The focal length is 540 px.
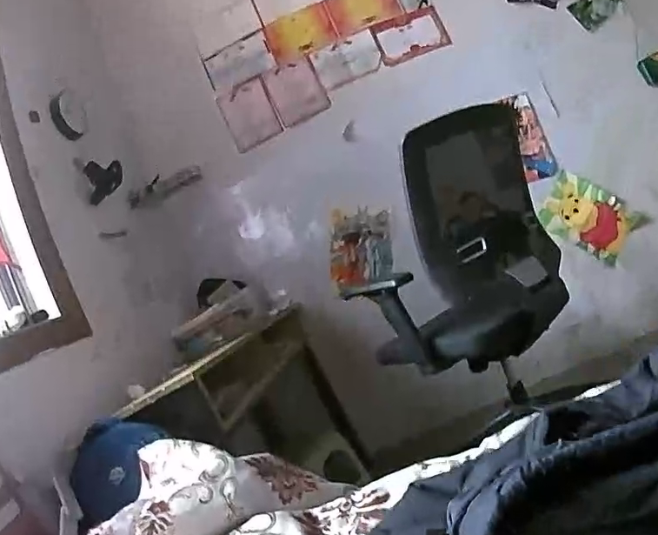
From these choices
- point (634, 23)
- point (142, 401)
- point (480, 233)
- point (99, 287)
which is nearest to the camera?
point (142, 401)

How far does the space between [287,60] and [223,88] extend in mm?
277

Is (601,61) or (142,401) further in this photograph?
(601,61)

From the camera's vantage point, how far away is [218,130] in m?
2.12

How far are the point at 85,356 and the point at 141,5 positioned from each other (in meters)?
1.67

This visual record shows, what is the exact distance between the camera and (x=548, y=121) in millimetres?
1940

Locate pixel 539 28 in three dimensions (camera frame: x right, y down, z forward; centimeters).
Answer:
(77.6, -103.2, 192.0)

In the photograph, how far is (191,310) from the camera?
203.3 centimetres

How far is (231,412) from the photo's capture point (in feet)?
3.69

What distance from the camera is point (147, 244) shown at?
193.9cm

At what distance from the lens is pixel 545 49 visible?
1.92m

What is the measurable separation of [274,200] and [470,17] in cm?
107.4

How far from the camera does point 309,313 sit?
2.11m

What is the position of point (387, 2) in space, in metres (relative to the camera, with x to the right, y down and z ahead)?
(0.170, -1.112, 2.009)

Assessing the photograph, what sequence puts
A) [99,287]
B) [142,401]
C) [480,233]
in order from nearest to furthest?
1. [142,401]
2. [480,233]
3. [99,287]

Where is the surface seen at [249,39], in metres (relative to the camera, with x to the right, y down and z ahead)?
(-0.372, -0.967, 2.091)

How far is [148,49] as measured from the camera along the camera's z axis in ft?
7.04

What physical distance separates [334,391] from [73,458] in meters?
1.23

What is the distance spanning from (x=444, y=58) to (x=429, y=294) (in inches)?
37.77

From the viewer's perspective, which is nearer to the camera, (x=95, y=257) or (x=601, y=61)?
(x=95, y=257)

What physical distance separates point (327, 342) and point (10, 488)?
4.658 ft

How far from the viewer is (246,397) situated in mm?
1247

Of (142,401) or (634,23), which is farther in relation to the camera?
(634,23)
